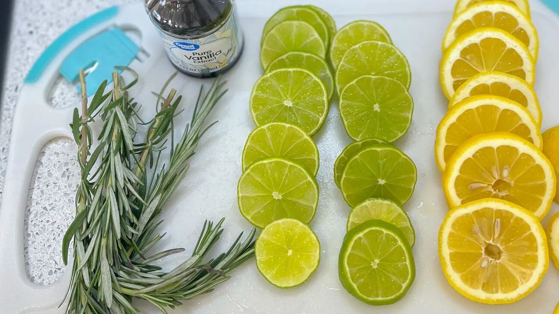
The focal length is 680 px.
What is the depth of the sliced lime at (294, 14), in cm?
39.1
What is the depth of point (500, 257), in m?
0.33
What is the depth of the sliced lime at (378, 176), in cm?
35.2
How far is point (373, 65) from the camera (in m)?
0.38
